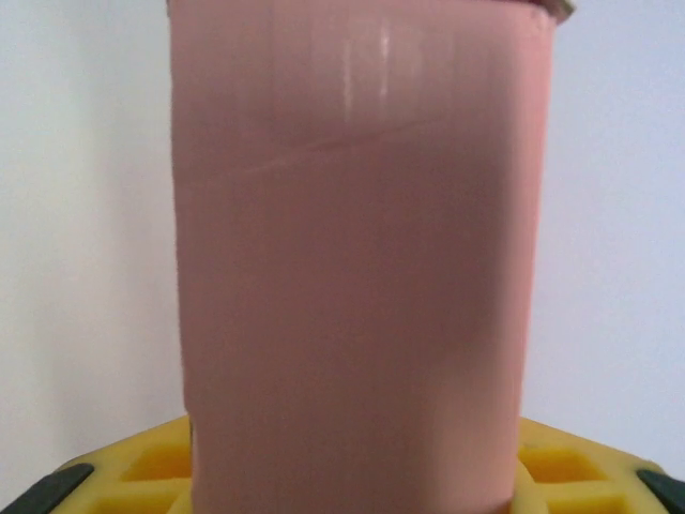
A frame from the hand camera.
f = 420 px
From this vantage point, how far off is the paper box located at (x=359, y=269)? 51 mm
From this vantage point, how far off is pixel (x=453, y=64)? 48 mm
Depth to pixel (x=58, y=463), please. 152 mm
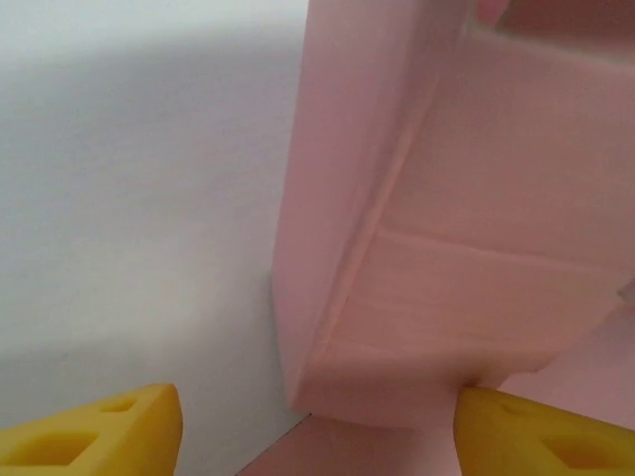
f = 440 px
From this vantage point, how far off is the white table located at (x=109, y=177)? 135 mm
From this vantage point, how far off is pixel (x=543, y=360)? 86 mm
Depth to pixel (x=70, y=352), please. 114 mm
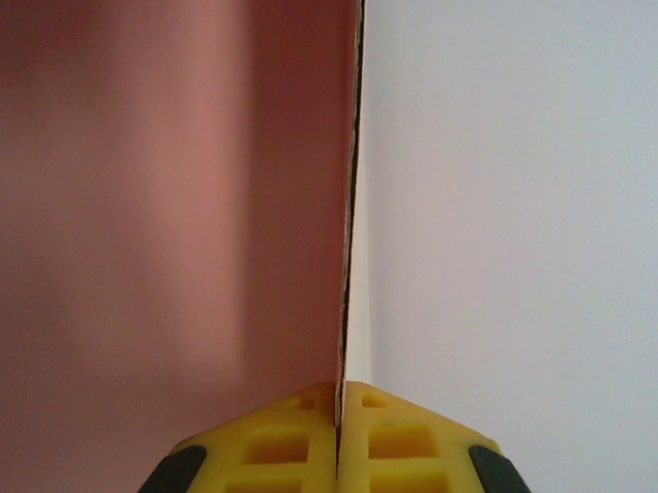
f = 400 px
From this vantage point, how far off is pixel (x=584, y=200)? 470 mm
From this vantage point, how far off is pixel (x=543, y=165)? 476 mm
Depth to pixel (x=626, y=93), please. 428 mm
